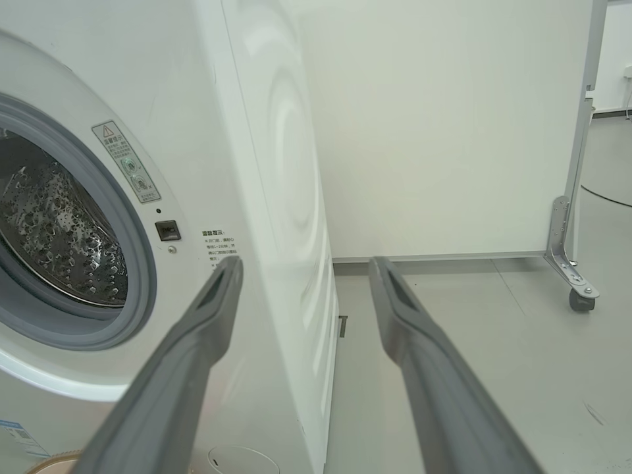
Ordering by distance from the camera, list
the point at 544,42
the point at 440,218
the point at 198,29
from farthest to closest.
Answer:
the point at 440,218 > the point at 544,42 > the point at 198,29

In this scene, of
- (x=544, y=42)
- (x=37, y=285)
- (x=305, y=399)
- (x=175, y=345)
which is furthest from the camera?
(x=544, y=42)

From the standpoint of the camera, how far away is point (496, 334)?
75.3 centimetres

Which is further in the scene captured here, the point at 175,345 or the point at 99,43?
the point at 99,43

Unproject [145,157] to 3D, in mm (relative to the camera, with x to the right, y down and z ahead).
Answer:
(-152, -72, 277)

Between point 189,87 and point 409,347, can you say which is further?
point 189,87

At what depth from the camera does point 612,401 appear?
574 millimetres

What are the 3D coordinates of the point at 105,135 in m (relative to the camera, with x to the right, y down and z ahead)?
(-0.188, -0.091, 0.272)

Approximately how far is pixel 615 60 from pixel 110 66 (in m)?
3.164

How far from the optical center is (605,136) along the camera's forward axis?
1.906 m

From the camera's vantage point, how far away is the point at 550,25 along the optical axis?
0.642 metres

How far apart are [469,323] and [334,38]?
0.728 m

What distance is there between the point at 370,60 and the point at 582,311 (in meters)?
0.753

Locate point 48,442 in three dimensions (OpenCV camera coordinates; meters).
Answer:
(-0.461, 0.357, 0.506)

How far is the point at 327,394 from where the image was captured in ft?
1.963

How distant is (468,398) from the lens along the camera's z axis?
64 mm

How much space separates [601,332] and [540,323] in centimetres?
11.3

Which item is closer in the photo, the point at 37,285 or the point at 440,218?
the point at 37,285

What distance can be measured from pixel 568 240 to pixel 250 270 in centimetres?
92.1

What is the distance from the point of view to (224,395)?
0.389 metres

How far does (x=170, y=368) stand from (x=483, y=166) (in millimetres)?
879

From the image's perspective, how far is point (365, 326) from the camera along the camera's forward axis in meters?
0.827

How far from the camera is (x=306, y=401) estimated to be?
42.5 cm
